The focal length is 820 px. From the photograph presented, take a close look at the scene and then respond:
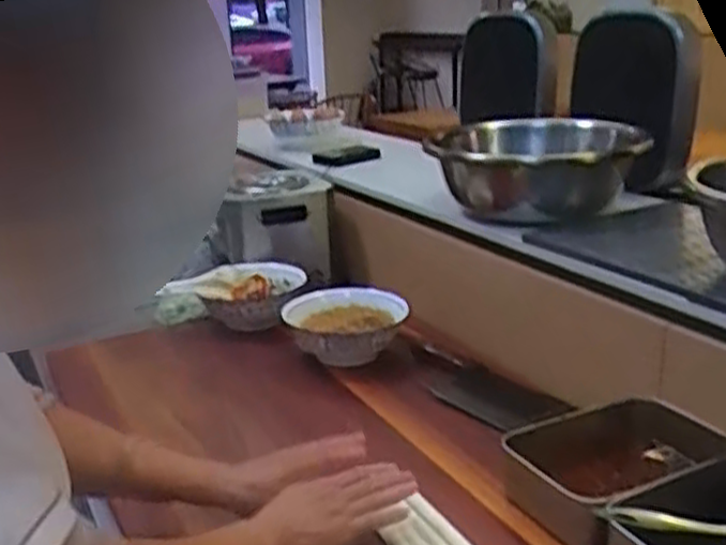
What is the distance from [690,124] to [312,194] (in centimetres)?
64.1

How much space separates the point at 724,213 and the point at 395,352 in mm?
517

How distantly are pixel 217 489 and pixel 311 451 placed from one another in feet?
0.338

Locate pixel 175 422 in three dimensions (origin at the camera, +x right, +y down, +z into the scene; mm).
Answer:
(-299, 238, 1302)

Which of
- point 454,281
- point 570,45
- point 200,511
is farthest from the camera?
point 454,281

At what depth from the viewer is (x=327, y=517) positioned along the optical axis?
743mm

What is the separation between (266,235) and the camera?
150.8cm

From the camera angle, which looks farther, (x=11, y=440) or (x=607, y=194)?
(x=607, y=194)

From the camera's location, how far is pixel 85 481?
78.3 cm

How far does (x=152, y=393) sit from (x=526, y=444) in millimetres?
643

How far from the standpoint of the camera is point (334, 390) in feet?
4.273

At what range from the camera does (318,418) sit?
1.330 metres

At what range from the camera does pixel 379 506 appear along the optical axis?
0.769 meters

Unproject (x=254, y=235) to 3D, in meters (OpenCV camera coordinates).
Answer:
(-0.197, -0.068, 1.490)

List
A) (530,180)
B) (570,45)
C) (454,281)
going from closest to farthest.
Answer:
(530,180) < (570,45) < (454,281)

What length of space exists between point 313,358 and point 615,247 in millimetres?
471

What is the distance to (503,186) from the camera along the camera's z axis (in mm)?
1166

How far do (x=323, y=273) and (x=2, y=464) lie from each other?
3.734 feet

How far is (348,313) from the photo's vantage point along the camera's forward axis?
1.256m

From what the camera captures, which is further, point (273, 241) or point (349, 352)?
point (273, 241)

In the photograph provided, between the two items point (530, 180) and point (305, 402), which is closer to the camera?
point (530, 180)

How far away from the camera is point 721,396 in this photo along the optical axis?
153.1 cm

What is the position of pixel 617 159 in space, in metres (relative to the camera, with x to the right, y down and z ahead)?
(0.356, -0.159, 1.154)
